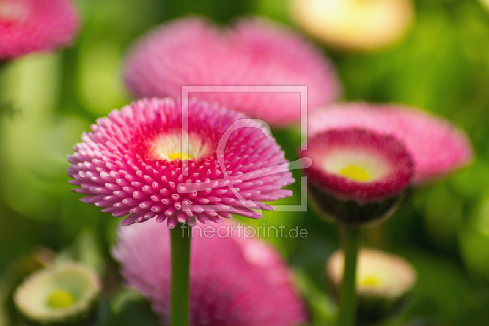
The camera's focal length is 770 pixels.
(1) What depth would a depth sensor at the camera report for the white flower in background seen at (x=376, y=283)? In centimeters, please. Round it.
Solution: 16 centimeters
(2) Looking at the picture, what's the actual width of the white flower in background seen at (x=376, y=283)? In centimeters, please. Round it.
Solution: 2 centimeters
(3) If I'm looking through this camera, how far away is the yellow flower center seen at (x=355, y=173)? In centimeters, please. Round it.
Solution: 15 centimeters
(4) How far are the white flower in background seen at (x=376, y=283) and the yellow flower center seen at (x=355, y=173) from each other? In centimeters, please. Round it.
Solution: 3 centimeters
